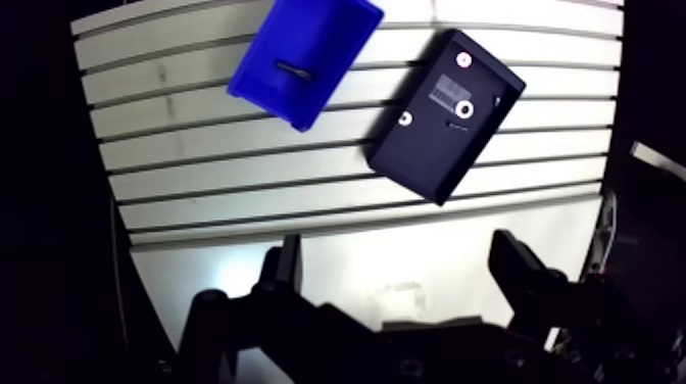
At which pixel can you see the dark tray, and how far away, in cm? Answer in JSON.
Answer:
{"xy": [429, 153], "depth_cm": 51.7}

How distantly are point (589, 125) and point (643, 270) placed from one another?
2.44m

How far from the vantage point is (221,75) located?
456 mm

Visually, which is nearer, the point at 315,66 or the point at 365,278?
the point at 315,66

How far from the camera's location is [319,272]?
23.32 inches

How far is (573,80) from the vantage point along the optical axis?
481mm

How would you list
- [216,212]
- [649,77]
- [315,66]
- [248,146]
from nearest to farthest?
[315,66], [248,146], [216,212], [649,77]

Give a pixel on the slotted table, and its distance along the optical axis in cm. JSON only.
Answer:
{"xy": [225, 179], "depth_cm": 52.2}

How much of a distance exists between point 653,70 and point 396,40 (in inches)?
74.86

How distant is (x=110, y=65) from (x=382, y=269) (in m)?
0.49

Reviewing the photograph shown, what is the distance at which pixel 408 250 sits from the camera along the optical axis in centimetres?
58.6

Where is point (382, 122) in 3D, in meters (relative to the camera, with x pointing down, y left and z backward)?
(-0.096, -0.070, -0.499)

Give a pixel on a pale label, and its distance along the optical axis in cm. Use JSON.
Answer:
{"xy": [446, 86], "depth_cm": 47.4}

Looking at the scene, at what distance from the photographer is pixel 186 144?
1.623 feet

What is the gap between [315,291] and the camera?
610mm

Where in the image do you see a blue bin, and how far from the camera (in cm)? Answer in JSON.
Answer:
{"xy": [305, 47], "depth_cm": 44.8}

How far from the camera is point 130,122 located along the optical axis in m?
0.47

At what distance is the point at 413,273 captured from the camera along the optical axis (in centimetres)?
60.7

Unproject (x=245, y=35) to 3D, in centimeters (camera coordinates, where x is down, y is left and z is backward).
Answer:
(-19.4, 9.9, -43.7)

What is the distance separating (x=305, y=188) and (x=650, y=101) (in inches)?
79.48

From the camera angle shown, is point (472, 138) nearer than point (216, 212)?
Yes
